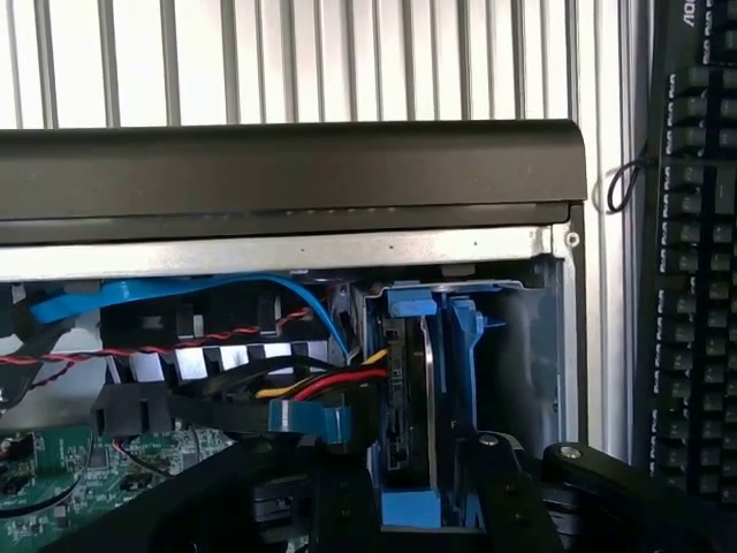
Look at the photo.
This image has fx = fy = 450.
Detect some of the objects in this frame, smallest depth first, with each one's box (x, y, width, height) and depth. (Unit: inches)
- green circuit board: [0, 426, 230, 127], 11.5 in
- black keyboard: [633, 0, 104, 510], 12.2 in

